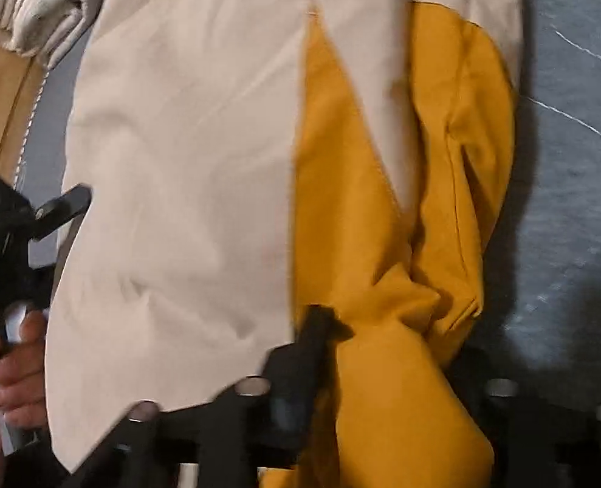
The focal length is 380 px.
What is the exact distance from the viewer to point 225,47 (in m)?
0.16

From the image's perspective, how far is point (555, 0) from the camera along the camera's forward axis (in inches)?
3.23

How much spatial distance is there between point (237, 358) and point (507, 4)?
15.5 cm

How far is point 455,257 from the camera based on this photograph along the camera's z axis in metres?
0.09

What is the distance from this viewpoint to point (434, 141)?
0.328 feet

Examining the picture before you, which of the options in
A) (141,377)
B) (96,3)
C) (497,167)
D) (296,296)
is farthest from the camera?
(96,3)

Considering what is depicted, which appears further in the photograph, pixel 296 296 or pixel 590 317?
pixel 296 296

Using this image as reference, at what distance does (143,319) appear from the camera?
0.16 metres

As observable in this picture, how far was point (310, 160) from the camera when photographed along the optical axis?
0.12 meters

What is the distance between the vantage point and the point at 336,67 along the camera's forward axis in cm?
12.2

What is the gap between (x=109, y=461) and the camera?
0.06 m

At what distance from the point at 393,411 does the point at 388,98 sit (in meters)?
0.09

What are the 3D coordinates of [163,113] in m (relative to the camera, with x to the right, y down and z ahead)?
(-0.073, -0.064, 0.176)

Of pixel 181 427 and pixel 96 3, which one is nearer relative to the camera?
pixel 181 427

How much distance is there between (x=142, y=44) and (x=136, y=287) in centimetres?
14.8

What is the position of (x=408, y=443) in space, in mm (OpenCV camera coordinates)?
(20, 42, 67)

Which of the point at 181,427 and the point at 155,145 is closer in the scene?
the point at 181,427

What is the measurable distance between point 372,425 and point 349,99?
0.10m

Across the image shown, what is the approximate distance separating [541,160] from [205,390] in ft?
0.45

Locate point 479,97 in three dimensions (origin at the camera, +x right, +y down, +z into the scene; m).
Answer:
(0.050, -0.042, 0.092)

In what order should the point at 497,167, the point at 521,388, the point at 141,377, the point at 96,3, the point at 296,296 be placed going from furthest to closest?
1. the point at 96,3
2. the point at 141,377
3. the point at 296,296
4. the point at 497,167
5. the point at 521,388

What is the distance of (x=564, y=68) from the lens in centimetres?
7.9

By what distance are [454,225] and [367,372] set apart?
0.04 metres
